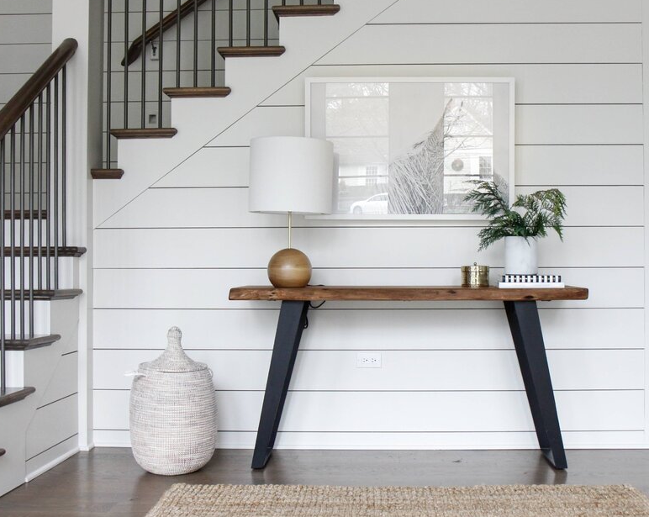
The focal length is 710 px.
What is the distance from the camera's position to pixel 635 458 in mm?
3227

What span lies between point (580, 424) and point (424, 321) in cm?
89

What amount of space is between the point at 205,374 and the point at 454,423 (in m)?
1.23

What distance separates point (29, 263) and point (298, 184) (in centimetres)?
118

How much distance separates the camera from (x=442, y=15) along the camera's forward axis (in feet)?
11.3

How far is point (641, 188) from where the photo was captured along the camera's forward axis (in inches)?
136

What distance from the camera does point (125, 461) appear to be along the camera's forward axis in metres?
3.16

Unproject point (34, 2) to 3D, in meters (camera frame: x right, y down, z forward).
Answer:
(-1.92, -1.69, 4.63)

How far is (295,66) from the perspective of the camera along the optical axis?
3444mm

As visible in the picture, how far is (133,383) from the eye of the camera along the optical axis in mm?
3034

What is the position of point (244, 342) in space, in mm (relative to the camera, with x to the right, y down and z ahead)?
(-388, 405, 3417)

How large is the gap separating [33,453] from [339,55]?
2261 mm

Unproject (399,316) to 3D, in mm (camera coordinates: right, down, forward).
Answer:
(361, 279, 3425)

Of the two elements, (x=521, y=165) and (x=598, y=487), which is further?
(x=521, y=165)

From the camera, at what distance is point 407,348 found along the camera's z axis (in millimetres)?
3420

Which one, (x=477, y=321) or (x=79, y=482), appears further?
(x=477, y=321)

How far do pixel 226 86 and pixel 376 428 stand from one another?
71.2 inches

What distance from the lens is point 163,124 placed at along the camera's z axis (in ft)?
14.7

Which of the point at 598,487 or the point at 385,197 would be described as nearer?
the point at 598,487

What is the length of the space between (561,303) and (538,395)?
0.57 metres

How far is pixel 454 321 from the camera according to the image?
11.2 feet
